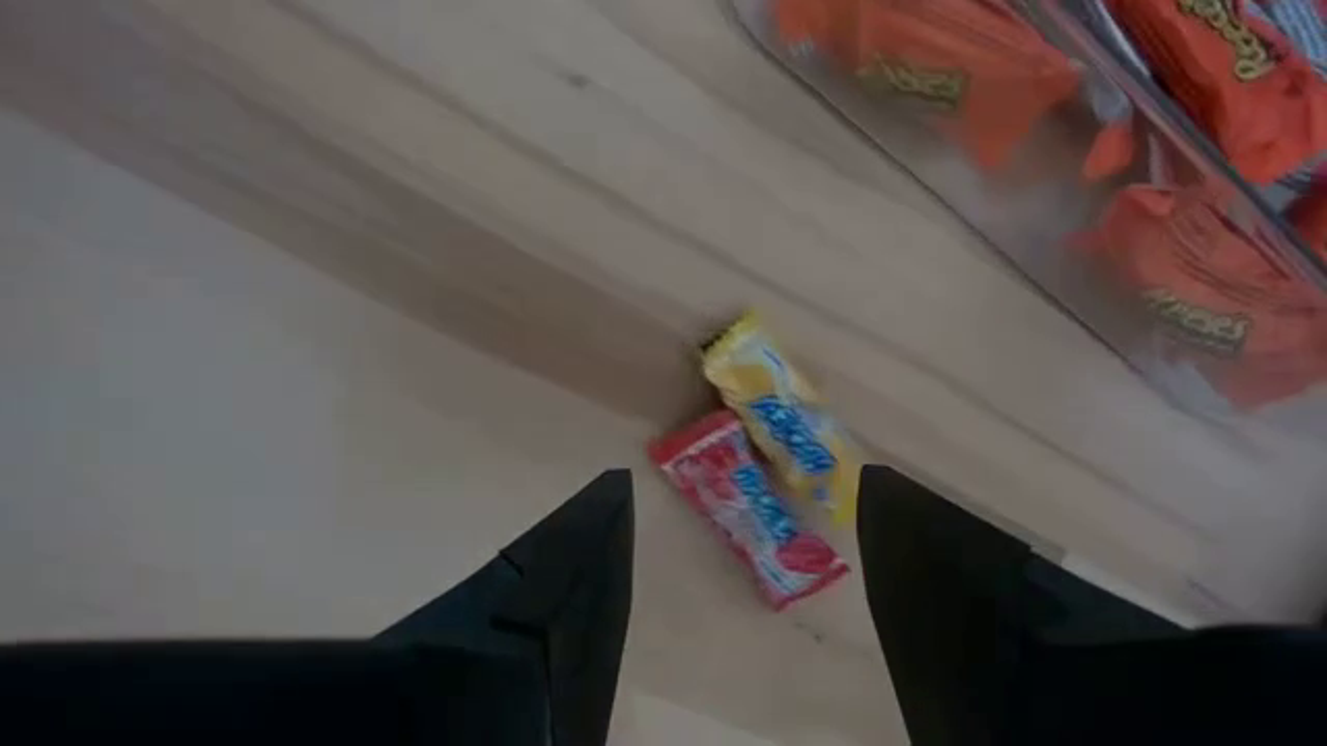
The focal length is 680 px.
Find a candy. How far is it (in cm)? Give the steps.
Position in the image: (701, 454)
Edge pixels: (686, 427), (809, 594)
Size in pixels = √((809 - 686)² + (594 - 427)²) = 207 px
Physical size ≈ 5.9 cm
Depth = focal length × physical size / size in pixels = 680 × 5.9 / 207 = 19.4 cm
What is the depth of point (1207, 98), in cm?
17.1
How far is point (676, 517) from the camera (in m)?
0.187
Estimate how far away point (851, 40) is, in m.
0.159
